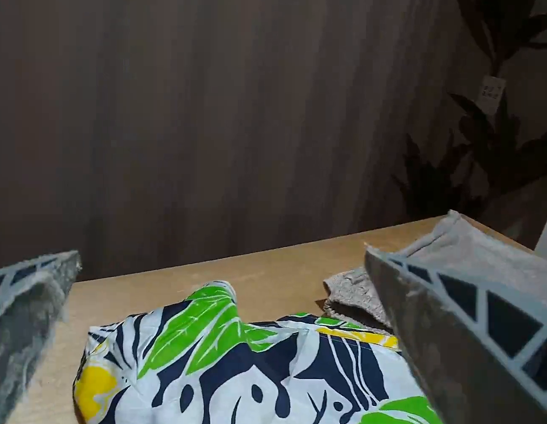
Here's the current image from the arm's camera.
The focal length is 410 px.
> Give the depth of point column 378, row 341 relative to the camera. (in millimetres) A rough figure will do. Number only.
377
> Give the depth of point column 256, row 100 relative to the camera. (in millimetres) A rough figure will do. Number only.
1103
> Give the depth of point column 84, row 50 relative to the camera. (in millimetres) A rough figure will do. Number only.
794
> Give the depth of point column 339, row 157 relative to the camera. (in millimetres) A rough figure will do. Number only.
1405
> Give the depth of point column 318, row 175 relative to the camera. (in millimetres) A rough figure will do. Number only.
1387
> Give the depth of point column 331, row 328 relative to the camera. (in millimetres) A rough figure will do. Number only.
404
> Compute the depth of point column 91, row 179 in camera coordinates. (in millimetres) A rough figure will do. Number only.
939
